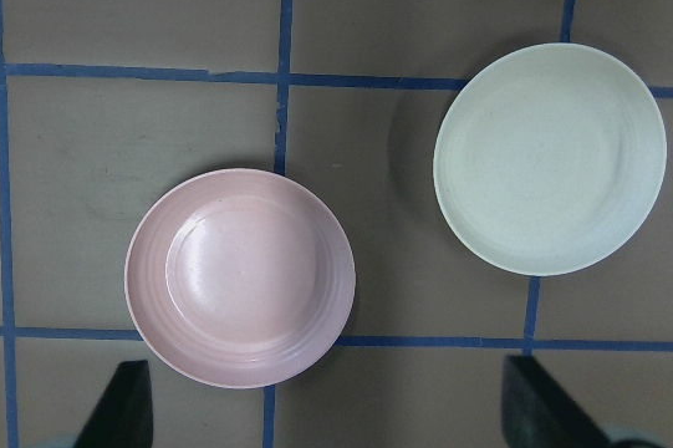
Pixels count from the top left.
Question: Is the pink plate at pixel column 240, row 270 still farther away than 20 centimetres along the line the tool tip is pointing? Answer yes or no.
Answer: Yes

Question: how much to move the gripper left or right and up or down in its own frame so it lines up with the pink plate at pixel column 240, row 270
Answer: Left by 4.9 centimetres / down by 8.0 centimetres

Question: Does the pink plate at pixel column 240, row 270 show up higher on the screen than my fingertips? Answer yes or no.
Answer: Yes

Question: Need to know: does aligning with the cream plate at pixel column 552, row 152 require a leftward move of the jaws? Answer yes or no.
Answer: No

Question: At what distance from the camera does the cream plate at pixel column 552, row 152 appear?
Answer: 51.2 centimetres

